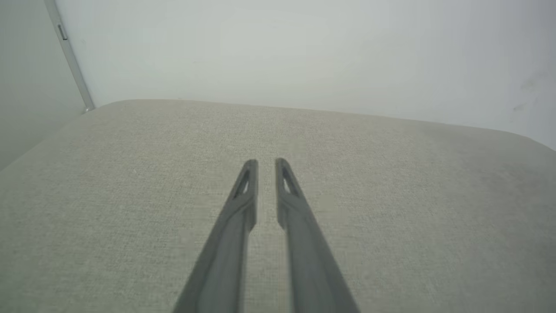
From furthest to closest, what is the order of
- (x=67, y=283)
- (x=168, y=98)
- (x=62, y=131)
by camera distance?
1. (x=168, y=98)
2. (x=62, y=131)
3. (x=67, y=283)

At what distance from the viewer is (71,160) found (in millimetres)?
279

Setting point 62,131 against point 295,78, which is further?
point 295,78

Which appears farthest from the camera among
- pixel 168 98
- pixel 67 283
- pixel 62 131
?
pixel 168 98

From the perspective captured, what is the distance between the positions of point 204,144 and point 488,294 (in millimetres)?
371

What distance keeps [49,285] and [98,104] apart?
69.5 centimetres

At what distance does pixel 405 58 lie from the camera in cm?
58.8

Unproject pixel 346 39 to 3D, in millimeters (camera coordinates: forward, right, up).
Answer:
(561, 183, 290)

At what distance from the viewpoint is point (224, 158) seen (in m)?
0.30

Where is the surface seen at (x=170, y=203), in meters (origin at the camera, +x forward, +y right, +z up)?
(0.231, -0.115, -0.058)

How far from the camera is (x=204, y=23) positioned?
0.54 meters

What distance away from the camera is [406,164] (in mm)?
327

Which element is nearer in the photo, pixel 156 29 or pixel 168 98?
pixel 156 29

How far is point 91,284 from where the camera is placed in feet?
0.54

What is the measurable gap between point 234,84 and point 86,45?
41.7 cm

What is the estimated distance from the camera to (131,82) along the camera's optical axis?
0.63 metres

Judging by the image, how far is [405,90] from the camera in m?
0.64

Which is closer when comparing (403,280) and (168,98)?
(403,280)

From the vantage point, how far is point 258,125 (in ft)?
1.29

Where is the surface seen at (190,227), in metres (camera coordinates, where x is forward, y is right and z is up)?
(0.210, -0.086, -0.077)

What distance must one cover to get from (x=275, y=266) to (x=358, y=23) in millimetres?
589

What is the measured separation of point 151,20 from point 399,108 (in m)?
0.75

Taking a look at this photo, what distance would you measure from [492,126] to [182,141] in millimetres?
972
